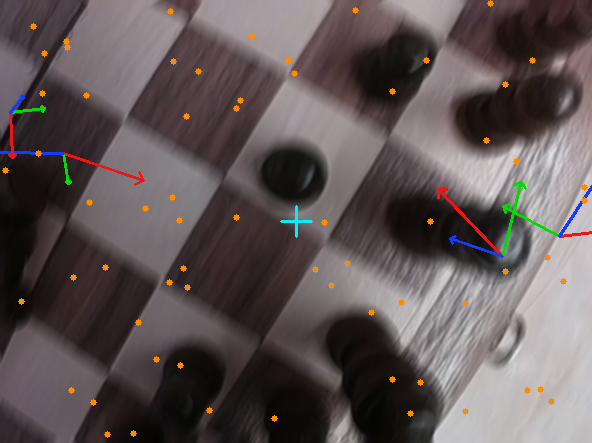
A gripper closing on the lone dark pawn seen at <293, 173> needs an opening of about 15 millimeters.
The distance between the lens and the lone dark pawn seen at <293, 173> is 112 millimeters.
